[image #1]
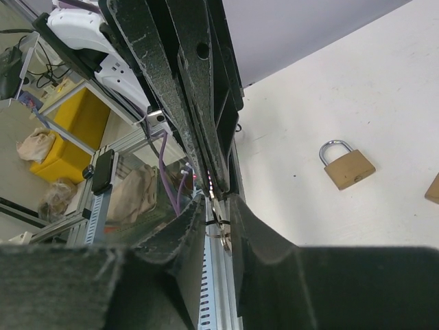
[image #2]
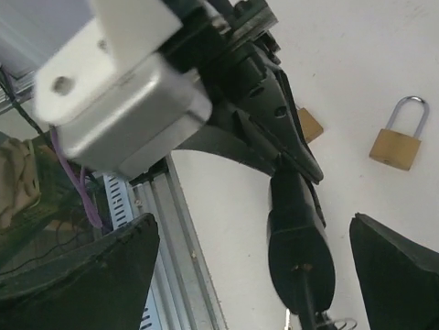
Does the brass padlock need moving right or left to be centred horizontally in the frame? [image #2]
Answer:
left
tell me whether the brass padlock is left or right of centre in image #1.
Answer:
right
